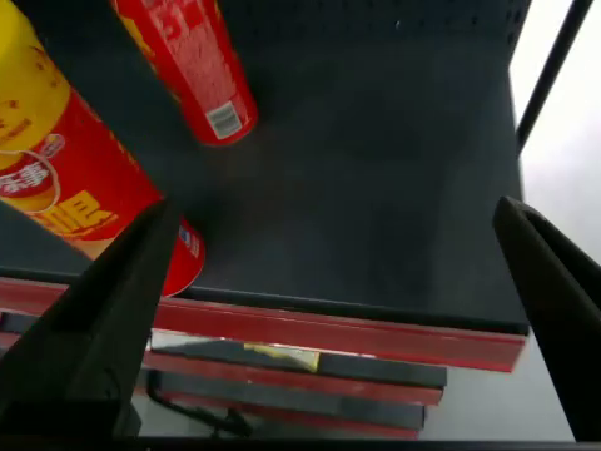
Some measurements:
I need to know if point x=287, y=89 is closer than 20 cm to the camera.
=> no
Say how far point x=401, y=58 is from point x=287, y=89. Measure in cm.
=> Estimated: 11.5 cm.
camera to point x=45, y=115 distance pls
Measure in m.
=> About 0.163 m.
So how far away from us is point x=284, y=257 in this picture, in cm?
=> Depth: 31.6 cm.
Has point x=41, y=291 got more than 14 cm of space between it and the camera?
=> yes
